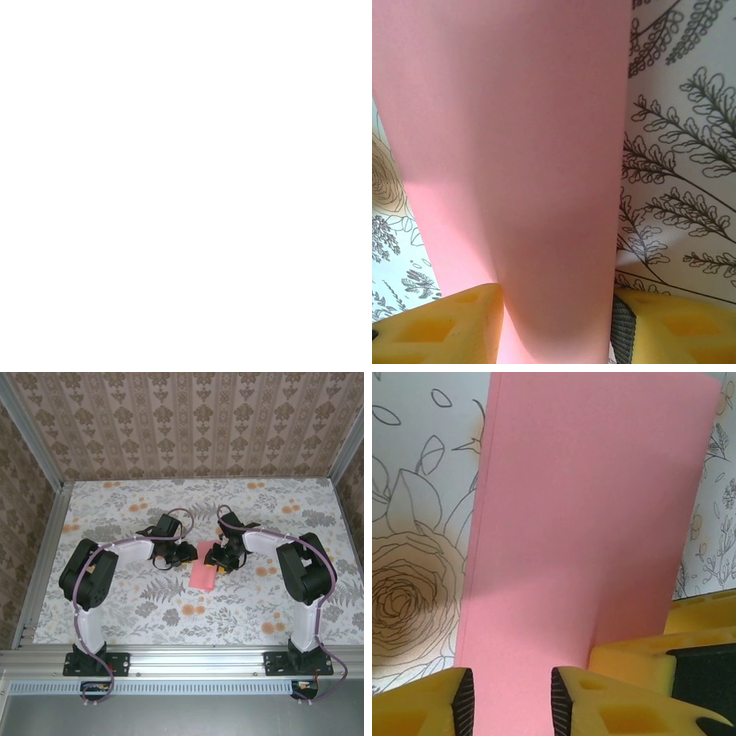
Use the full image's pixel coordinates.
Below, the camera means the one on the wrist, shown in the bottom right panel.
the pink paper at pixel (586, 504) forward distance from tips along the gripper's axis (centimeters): 5.3
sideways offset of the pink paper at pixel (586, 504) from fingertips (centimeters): 2.7 right
